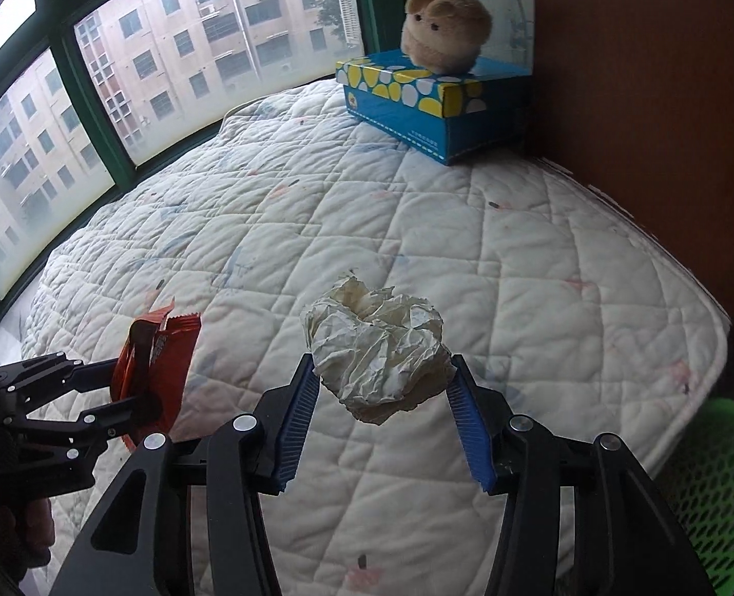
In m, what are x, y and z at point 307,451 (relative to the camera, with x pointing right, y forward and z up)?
(-0.035, 0.167, -0.089)

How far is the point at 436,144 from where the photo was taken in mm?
283

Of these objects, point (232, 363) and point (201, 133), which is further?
point (201, 133)

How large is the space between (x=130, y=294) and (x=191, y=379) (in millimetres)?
166

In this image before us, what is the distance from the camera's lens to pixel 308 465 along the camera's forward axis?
0.161 metres

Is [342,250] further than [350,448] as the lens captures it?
Yes

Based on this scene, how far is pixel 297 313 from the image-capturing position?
0.226m

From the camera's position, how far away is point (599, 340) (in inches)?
6.42

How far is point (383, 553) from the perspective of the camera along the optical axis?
12.4 centimetres

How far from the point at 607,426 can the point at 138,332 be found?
0.886ft

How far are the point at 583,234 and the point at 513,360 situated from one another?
134 mm

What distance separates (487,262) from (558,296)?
2.27 inches

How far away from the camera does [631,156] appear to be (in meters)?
0.181

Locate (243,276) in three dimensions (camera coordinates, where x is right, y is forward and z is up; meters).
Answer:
(-0.107, 0.259, 0.018)

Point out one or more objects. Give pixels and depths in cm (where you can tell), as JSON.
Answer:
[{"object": "green mesh basket", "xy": [724, 490]}, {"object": "plush toy", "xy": [447, 28], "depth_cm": 18.6}, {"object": "quilt", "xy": [534, 310], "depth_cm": 18.8}, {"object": "blue spotted tissue box", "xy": [431, 105], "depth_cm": 24.4}, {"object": "brown panel", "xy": [662, 105]}]

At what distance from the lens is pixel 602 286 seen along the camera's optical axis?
0.184m

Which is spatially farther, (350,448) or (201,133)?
(201,133)

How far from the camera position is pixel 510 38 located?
569 millimetres
